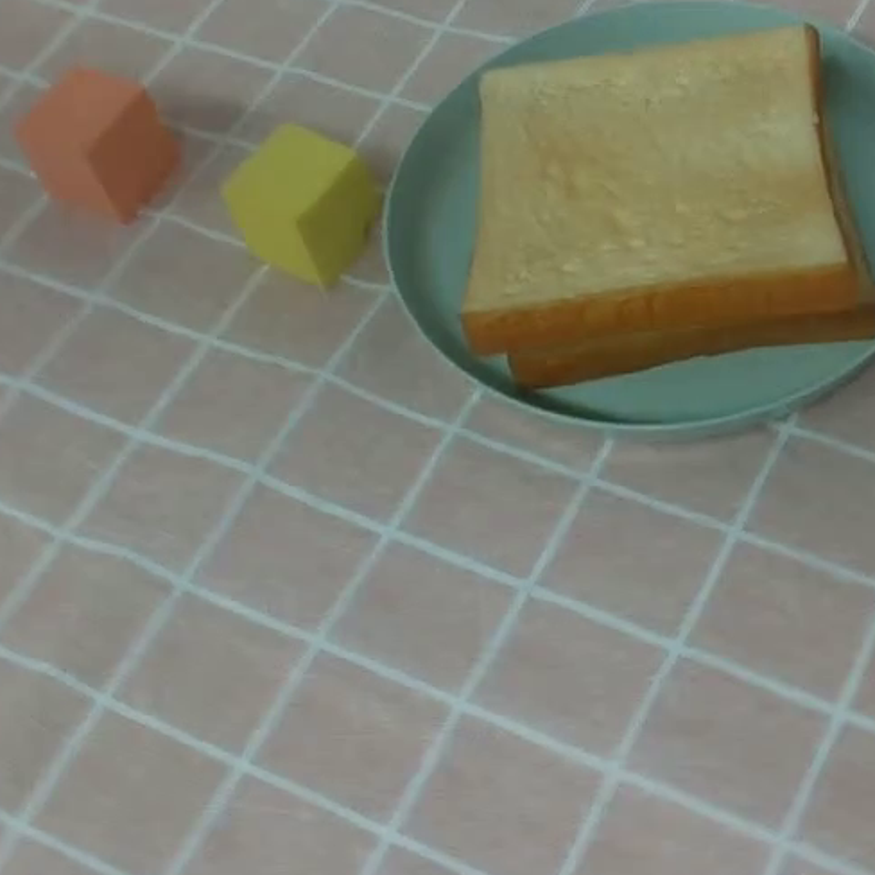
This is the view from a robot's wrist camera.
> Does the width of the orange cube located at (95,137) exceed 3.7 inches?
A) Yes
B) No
B)
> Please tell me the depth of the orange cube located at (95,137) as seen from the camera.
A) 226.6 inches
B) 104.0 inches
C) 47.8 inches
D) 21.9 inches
D)
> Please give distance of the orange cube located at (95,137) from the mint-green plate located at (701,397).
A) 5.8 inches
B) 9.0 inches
B)
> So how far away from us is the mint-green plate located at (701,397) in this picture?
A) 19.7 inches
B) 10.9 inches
A)
